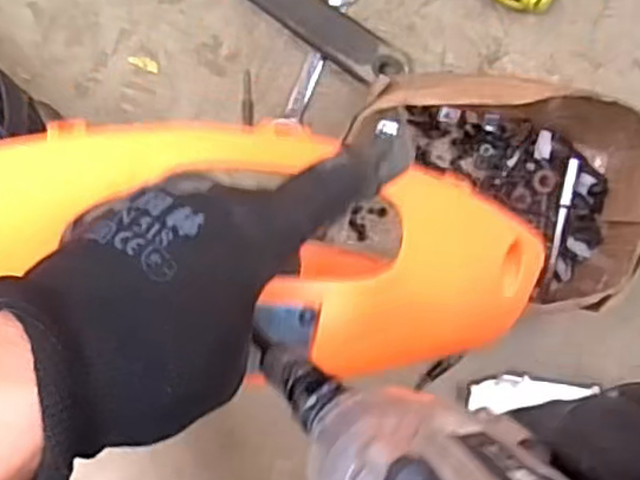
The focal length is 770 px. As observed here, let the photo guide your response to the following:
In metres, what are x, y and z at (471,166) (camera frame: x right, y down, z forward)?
(0.113, -0.053, 0.613)

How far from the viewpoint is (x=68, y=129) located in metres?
0.29

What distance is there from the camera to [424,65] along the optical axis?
616mm

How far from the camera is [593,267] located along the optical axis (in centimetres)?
59.2

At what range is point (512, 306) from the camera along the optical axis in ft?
1.32

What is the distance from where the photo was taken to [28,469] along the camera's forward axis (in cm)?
19.7

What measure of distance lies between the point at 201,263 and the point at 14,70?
1.540 ft

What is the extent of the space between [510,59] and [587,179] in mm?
107

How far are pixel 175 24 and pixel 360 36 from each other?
0.14 metres

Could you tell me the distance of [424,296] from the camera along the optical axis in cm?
36.1

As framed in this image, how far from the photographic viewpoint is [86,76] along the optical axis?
619mm

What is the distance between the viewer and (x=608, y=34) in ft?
2.02

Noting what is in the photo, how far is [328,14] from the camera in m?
0.61

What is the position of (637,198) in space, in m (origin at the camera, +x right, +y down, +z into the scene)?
(0.220, -0.026, 0.570)

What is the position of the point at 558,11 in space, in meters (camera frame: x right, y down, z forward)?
(0.176, -0.167, 0.619)
